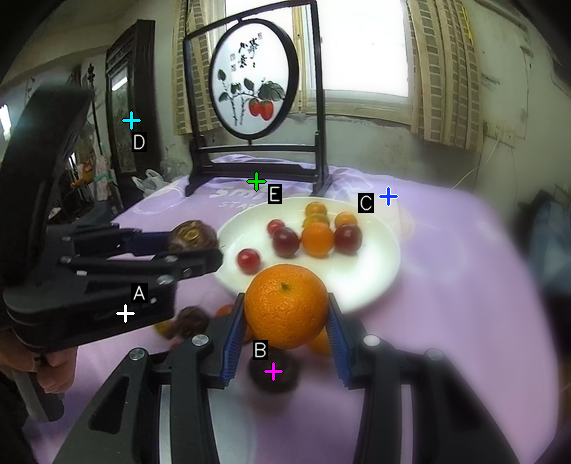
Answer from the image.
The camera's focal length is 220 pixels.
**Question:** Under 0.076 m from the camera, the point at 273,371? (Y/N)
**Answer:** N.

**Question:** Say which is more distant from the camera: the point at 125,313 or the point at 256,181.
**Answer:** The point at 256,181.

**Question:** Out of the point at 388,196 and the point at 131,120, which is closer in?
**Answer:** The point at 388,196.

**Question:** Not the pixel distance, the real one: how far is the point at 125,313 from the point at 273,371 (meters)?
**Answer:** 0.139 m.

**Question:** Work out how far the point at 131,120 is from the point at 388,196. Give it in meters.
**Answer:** 1.665 m.

